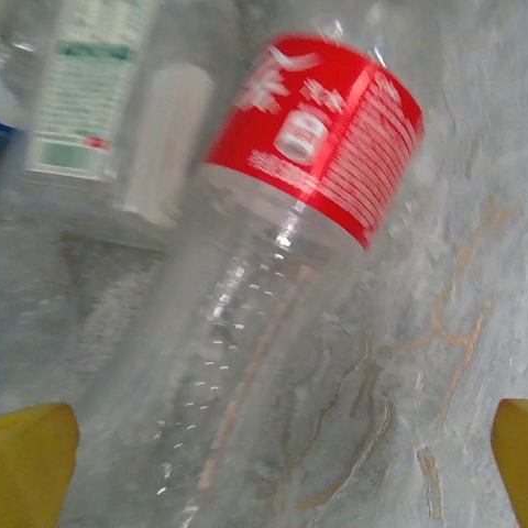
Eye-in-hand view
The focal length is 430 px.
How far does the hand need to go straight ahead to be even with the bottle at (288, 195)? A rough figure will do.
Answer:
Something like 45 millimetres.
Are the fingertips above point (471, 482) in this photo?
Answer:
Yes.
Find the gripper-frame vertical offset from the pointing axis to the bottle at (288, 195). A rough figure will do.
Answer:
It's 38 millimetres up.
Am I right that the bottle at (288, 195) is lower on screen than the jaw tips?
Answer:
No.
